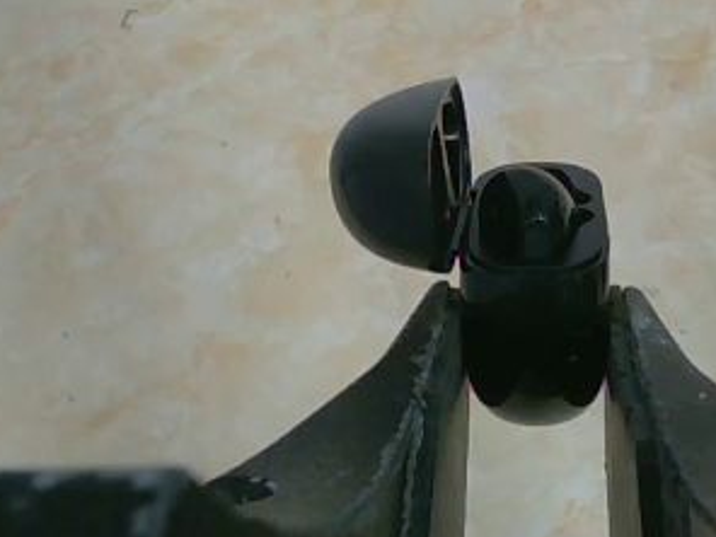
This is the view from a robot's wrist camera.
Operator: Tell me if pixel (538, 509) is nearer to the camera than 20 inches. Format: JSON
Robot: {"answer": true}
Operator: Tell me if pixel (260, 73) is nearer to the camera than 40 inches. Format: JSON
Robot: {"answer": true}
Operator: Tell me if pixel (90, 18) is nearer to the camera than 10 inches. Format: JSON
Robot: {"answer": false}
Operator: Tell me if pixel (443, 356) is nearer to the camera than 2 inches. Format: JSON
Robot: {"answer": false}
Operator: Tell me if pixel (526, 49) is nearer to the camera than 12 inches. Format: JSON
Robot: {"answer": false}
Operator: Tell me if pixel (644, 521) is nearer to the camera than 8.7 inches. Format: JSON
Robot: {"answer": true}
